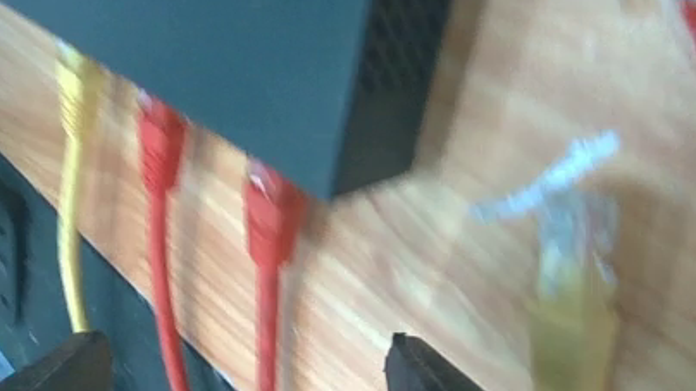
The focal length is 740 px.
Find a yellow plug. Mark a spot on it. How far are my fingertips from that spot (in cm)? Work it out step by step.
Where the fingertips would meet: at (238, 352), depth ≈ 14.9 cm
Yellow plug: at (572, 310), depth ≈ 13.5 cm
Forward = object depth − fingertip depth = 13.5 − 14.9 = -1.4 cm
Right of the fingertips ≈ 6.2 cm
Down from the fingertips ≈ -0.9 cm
Total distance = √(forward² + right² + down²) = √((-1.4)² + 6.2² + (-0.9)²) = 6.4 cm
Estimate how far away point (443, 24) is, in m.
0.140
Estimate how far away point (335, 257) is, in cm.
18.3
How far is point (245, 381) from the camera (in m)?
0.229
